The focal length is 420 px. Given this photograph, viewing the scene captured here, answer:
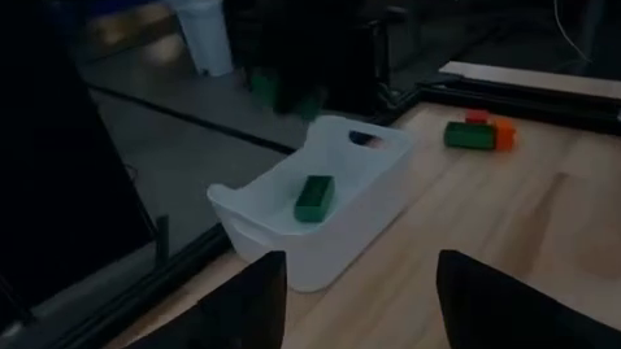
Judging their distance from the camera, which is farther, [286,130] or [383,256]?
[286,130]

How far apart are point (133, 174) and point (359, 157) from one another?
2.232 metres

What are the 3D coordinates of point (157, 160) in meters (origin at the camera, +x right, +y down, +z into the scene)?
(-0.917, -0.083, 2.577)

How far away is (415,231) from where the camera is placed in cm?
44.3

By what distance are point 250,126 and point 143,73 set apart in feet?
6.303

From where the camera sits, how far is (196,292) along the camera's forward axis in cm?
41.7

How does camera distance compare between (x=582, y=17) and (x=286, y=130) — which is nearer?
(x=286, y=130)

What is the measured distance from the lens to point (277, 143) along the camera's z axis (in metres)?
2.530

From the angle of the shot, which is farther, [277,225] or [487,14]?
[487,14]

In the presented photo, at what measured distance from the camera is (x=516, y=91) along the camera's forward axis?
2.177 feet

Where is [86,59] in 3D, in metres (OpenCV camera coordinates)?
(-2.232, -1.148, 4.335)

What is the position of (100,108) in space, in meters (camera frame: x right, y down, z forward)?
(-1.688, -0.530, 3.481)

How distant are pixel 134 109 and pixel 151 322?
3260 mm

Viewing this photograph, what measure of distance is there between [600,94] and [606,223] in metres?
0.314

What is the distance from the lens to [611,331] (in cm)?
6.2

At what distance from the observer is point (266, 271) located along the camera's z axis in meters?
0.090

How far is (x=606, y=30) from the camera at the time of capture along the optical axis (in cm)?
319.0

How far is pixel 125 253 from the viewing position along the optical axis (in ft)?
5.674

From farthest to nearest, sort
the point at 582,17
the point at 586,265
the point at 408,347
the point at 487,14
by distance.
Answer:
the point at 487,14
the point at 582,17
the point at 586,265
the point at 408,347

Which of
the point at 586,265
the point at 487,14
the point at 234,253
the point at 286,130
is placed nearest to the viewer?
the point at 586,265

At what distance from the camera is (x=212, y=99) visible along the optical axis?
330.2cm

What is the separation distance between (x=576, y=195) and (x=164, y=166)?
2.331 m

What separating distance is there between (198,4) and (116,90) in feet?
3.776
